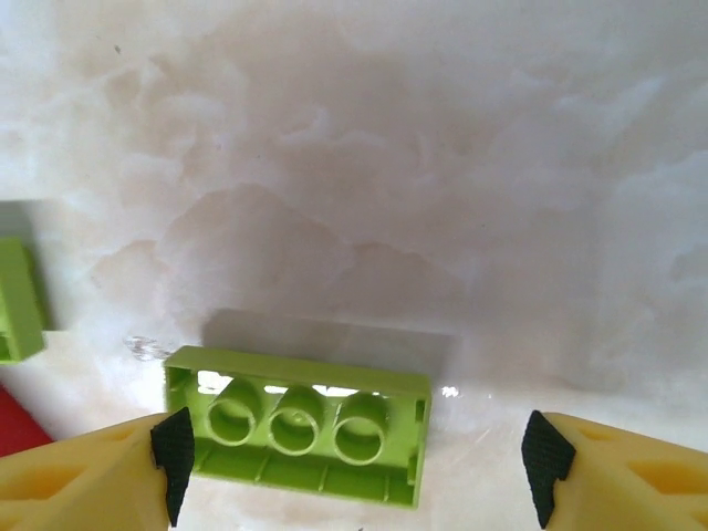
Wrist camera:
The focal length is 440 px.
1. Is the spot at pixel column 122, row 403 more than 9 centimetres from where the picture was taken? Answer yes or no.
Yes
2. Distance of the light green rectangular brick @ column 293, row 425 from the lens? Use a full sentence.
Looking through the camera, the light green rectangular brick @ column 293, row 425 is about 11.2 centimetres away.
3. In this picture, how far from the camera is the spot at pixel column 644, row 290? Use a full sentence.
The estimated depth of the spot at pixel column 644, row 290 from the camera is 9.9 centimetres.
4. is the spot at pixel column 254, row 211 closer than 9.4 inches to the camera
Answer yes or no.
Yes
